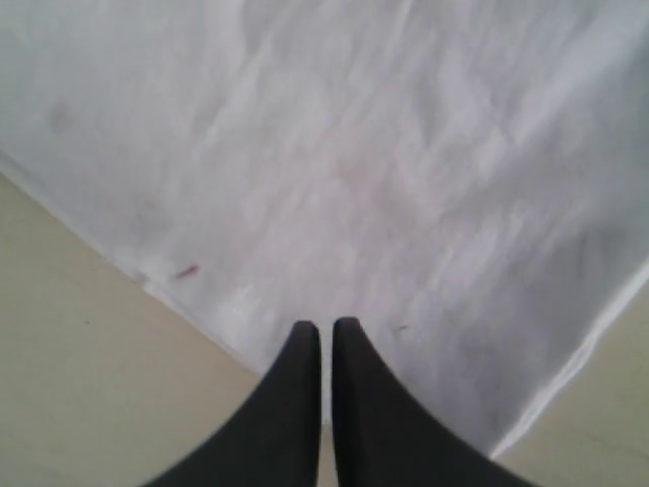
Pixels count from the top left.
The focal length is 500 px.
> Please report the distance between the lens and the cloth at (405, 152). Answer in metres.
0.149
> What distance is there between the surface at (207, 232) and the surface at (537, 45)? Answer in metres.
0.117
